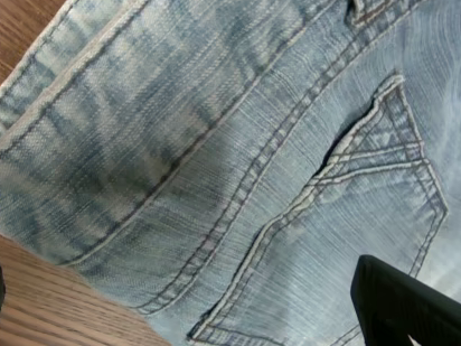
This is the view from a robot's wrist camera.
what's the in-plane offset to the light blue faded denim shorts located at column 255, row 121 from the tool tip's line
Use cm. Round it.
3 centimeters right and 1 centimeter up

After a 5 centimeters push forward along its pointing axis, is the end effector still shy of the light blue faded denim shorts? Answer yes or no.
yes

